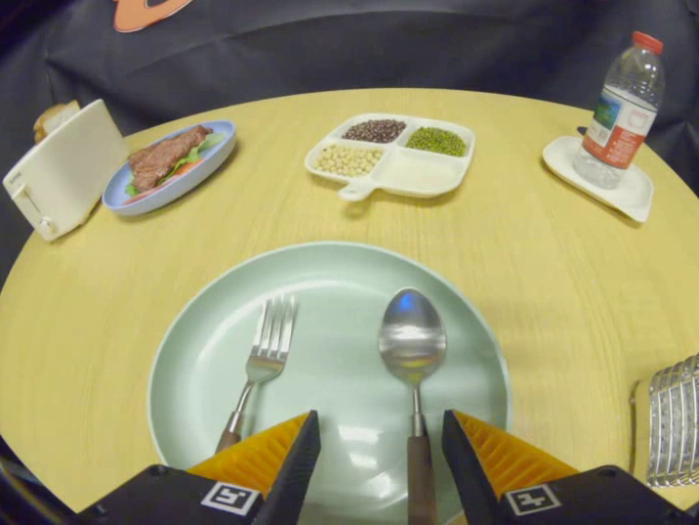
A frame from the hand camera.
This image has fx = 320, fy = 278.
Relative to the camera, the spot at pixel (x=612, y=308) sits at a depth of 0.17 meters.
Taking depth into account, the spot at pixel (x=251, y=388) and the fork at (x=263, y=361) are 0.02 meters apart.
The depth of the fork at (x=263, y=361) is 0.18 meters.
Looking through the camera, the spot at pixel (x=216, y=102) is about 0.60 meters away.
